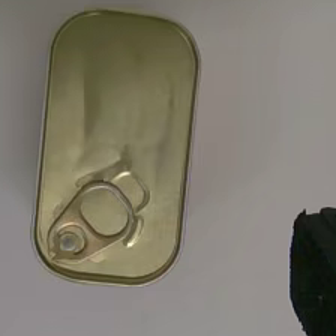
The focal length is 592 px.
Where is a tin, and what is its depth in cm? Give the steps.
Location: (119, 99)
Edges: (103, 282), (128, 13)
Size in pixels = sqrt((128 - 103)^2 + (282 - 13)^2) = 270 px
Physical size ≈ 10.0 cm
Distance = focal length * physical size / size in pixels = 592 * 10.0 / 270 = 21.9 cm
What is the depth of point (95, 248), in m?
0.221
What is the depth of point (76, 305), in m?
0.266
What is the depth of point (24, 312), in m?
0.263
